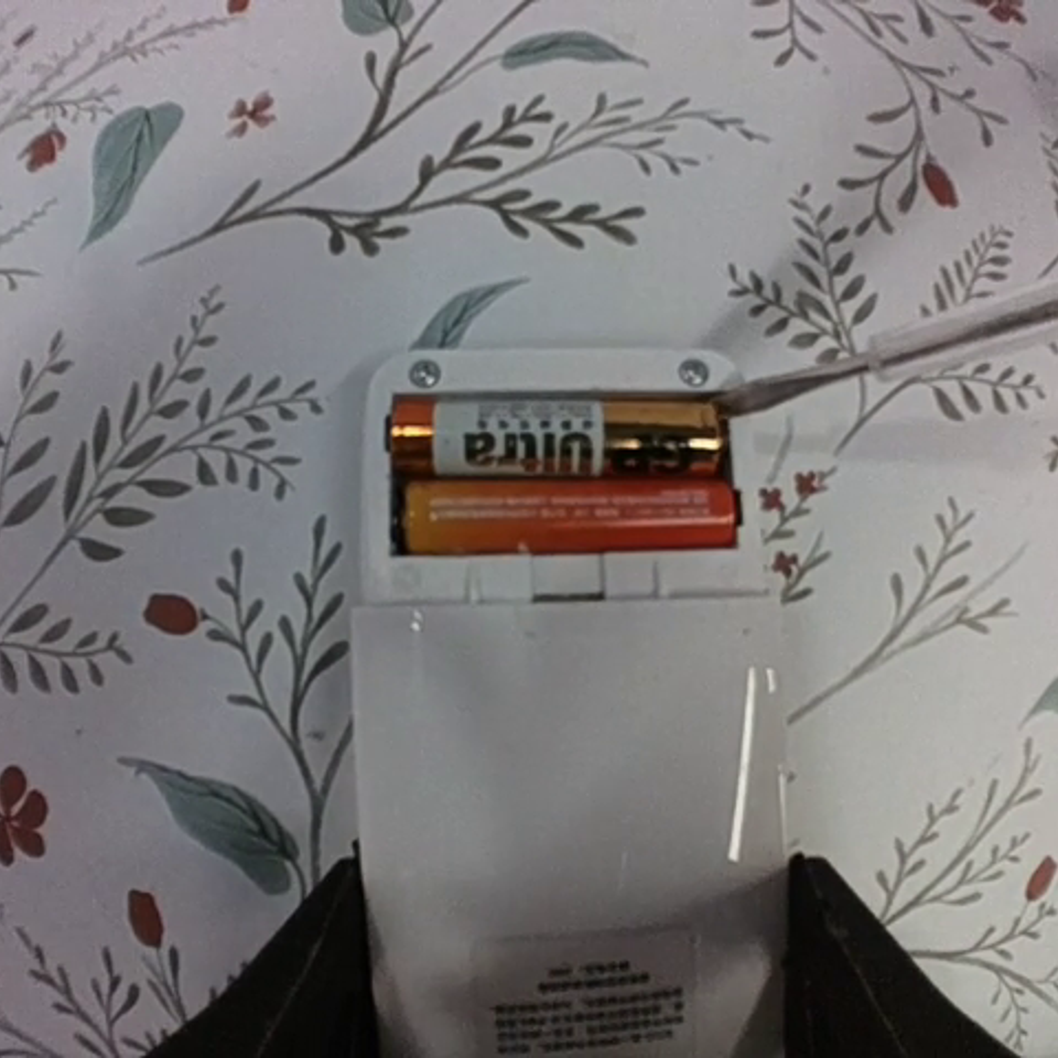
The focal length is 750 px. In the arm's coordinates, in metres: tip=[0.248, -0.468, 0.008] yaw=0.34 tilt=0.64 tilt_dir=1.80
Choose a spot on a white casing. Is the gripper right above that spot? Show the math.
White casing: pixel (569, 759)
Spot straight below the gripper: (583, 899)
Error right in the picture ~ -0.002 m
Error up in the picture ~ 0.021 m
Picture right, in the arm's axes = (cos(yaw), sin(yaw)) = (cos(0.34), sin(0.34)) = (0.943, 0.333)
Picture up, in the arm's axes = (-sin(yaw), cos(yaw)) = (-0.333, 0.943)
Move = error right * picture right + error up * picture up = -0.002 * (0.943, 0.333) + 0.021 * (-0.333, 0.943) = (-0.009, 0.019) m
Target = tip + move = (0.248, -0.468) + (-0.009, 0.019) = (0.239, -0.449) m
Distance to move = sqrt((-0.009)**2 + 0.019**2) = 0.021 m
Lined up (within 0.02 m)? 0.021 >= 0.02, so no
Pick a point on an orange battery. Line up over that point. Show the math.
Orange battery: pixel (461, 516)
Spot straight below the gripper: (583, 899)
Error right in the picture ~ -0.015 m
Error up in the picture ~ 0.050 m
Picture right, in the arm's axes = (cos(yaw), sin(yaw)) = (cos(0.34), sin(0.34)) = (0.943, 0.333)
Picture up, in the arm's axes = (-sin(yaw), cos(yaw)) = (-0.333, 0.943)
Move = error right * picture right + error up * picture up = -0.015 * (0.943, 0.333) + 0.050 * (-0.333, 0.943) = (-0.031, 0.042) m
Target = tip + move = (0.248, -0.468) + (-0.031, 0.042) = (0.217, -0.426) m
Distance to move = sqrt((-0.031)**2 + 0.042**2) = 0.052 m
Lined up to begin with (within 0.02 m)? 0.052 >= 0.02, so no
